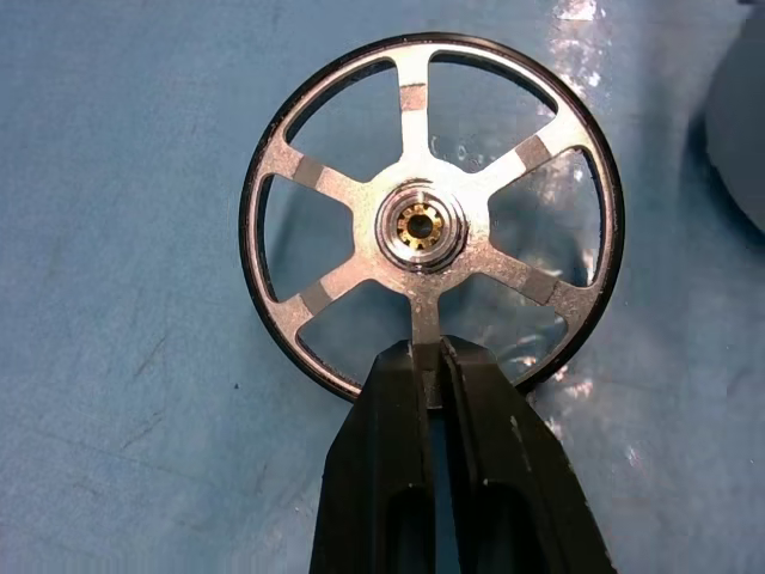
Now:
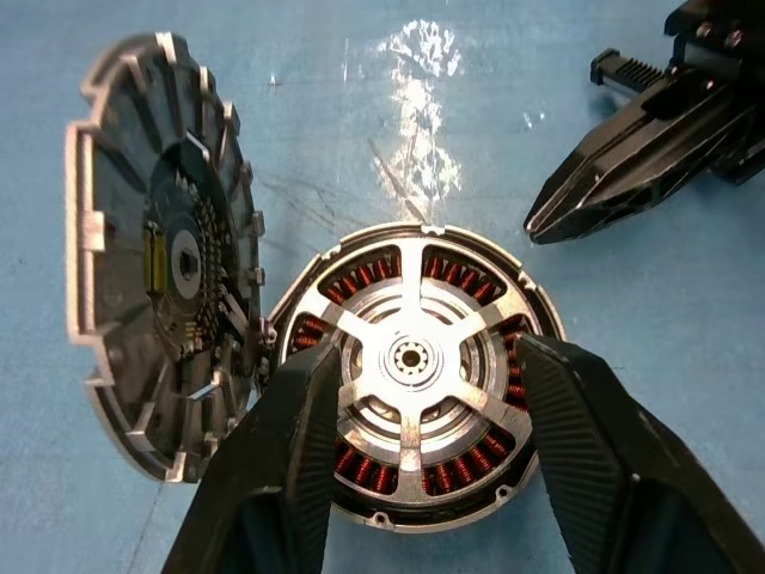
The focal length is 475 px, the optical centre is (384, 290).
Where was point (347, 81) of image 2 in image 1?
out of view
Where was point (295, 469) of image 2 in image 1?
on the gripper
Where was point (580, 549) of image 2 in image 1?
on the gripper
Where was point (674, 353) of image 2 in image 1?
out of view
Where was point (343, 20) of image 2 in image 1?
out of view
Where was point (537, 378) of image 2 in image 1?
on the gripper
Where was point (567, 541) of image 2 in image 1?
on the gripper
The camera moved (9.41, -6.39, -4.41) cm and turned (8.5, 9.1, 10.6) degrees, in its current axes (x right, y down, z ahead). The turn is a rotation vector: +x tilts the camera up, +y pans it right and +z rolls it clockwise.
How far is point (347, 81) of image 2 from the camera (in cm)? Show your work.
Match in image 1: out of view, so can't triangulate
Depth ≈ 23.9 cm
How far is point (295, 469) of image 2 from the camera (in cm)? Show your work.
Match in image 1: it moves with the camera, so can't triangulate
Depth ≈ 6.6 cm
